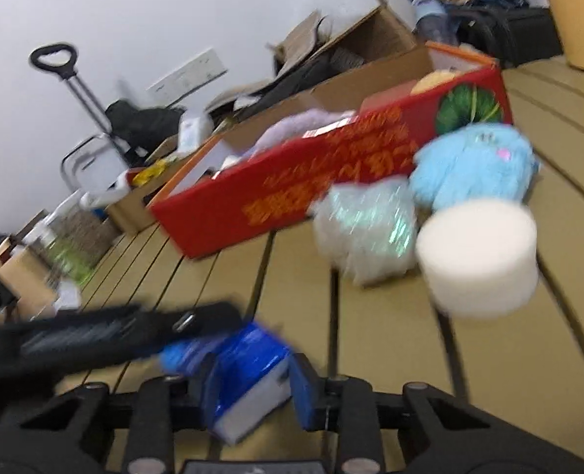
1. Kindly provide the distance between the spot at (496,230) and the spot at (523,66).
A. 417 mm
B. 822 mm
A.
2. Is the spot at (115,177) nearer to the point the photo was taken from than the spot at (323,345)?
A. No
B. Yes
A.
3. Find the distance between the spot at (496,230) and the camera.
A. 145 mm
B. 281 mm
A.
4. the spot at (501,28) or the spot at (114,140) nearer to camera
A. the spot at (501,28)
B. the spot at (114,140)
A.
